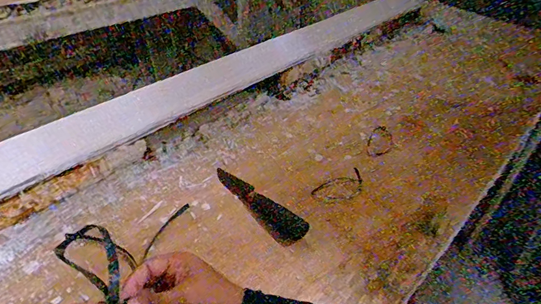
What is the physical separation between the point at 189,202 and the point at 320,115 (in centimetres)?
35.8

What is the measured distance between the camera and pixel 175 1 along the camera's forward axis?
4.947 feet

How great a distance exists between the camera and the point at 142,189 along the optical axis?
2.001ft

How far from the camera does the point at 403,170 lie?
0.589 metres

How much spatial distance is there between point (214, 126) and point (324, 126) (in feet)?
0.743

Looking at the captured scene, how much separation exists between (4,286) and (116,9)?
128.2cm

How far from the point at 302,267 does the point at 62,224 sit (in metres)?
0.343

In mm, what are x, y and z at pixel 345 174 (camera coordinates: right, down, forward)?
(127, 38, 640)

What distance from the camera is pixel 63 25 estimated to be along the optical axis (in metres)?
1.289

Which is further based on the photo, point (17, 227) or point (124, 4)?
point (124, 4)

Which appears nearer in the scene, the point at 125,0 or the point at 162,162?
the point at 162,162

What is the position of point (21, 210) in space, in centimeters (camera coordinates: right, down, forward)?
(-35.1, 8.3, 53.1)

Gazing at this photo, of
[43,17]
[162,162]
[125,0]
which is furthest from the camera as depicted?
[125,0]

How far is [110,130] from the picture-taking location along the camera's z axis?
1.979 ft

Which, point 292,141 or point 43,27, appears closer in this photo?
point 292,141

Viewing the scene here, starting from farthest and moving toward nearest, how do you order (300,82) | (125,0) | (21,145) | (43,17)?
(125,0), (43,17), (300,82), (21,145)

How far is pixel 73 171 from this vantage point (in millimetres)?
573

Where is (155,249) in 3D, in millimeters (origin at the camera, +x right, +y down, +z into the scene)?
(-156, 133, 511)

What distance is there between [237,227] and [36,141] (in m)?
0.309

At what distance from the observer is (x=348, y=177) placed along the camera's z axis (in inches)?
24.98

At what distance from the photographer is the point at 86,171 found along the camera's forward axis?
0.585 meters

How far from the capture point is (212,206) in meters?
0.583

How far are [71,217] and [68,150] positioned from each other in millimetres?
99
